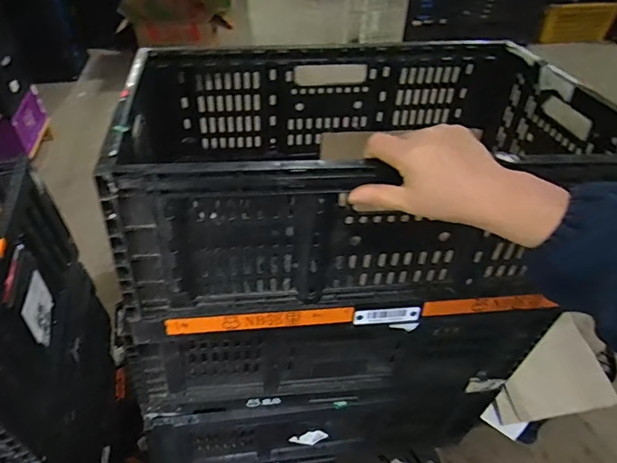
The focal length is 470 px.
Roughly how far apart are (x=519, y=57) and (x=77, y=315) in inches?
32.59

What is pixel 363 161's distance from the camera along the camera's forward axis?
44.4 centimetres

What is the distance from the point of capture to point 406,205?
428 mm

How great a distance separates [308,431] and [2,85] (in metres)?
2.374

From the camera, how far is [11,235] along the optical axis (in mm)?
593

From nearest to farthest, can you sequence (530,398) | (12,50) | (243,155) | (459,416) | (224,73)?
(224,73) < (243,155) < (459,416) < (530,398) < (12,50)

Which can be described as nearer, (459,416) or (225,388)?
(225,388)

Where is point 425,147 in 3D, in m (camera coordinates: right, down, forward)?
(0.099, -0.072, 0.412)

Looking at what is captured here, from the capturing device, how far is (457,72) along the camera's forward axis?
0.815 m

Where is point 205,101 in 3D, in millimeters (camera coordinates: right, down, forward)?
(-168, -210, 760)

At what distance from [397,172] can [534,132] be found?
0.426 m

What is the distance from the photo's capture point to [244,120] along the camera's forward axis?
2.585 ft

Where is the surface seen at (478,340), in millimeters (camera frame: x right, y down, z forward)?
(256, 166, 726)

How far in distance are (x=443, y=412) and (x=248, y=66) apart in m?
0.711

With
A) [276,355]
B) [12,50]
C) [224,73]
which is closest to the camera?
[276,355]

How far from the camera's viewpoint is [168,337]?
1.702ft

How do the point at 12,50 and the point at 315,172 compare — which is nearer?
the point at 315,172

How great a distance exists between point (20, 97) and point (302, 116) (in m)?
2.306

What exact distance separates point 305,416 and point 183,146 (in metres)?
0.501

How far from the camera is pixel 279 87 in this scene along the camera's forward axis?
76.9cm

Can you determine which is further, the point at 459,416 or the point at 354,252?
the point at 459,416

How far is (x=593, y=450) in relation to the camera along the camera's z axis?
1541mm

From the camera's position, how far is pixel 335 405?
76.5 centimetres
